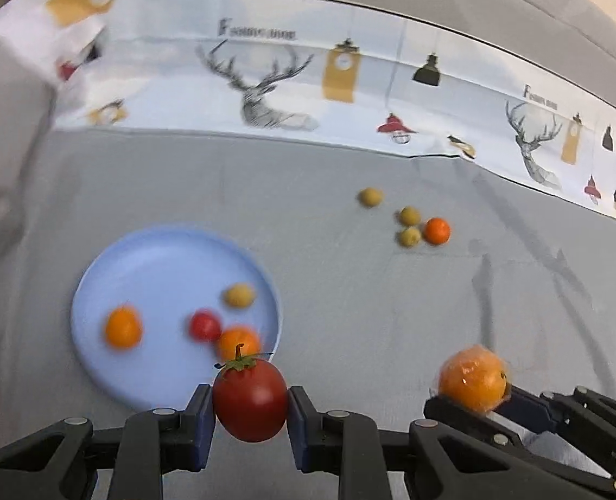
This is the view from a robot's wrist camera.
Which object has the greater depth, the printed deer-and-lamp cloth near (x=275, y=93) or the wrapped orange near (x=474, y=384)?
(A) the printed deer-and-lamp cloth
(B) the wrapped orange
A
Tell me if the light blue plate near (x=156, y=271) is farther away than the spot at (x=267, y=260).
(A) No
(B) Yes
A
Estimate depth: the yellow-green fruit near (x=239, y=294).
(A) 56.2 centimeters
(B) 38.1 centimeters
B
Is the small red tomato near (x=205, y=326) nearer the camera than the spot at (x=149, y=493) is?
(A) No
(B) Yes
A
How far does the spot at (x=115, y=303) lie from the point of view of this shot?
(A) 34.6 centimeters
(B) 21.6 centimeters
A
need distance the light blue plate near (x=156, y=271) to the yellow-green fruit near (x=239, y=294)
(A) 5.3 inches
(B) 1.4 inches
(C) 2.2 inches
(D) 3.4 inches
D
